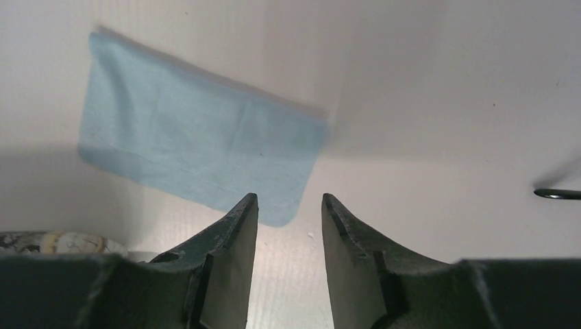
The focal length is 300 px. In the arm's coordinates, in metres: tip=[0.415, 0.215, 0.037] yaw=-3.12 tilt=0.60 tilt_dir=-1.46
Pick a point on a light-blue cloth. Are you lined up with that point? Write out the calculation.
Light-blue cloth: at (180, 133)
Where the gripper would land if it went straight down: (292, 178)
Gap right in the image ≈ -0.066 m
Gap up in the image ≈ 0.027 m
Image right, in the arm's axes = (cos(yaw), sin(yaw)) = (cos(-3.12), sin(-3.12)) = (-1.000, -0.022)
Image up, in the arm's axes = (-sin(yaw), cos(yaw)) = (0.022, -1.000)
Move = gap right · image right + gap up · image up = -0.066 · (-1.000, -0.022) + 0.027 · (0.022, -1.000) = (0.067, -0.026) m
Goal = tip + move = (0.415, 0.215) + (0.067, -0.026) = (0.482, 0.189) m
Length of the move = √(0.067² + (-0.026)²) = 0.072 m
Lined up (within 0.02 m)? 0.072 ≥ 0.02, so no
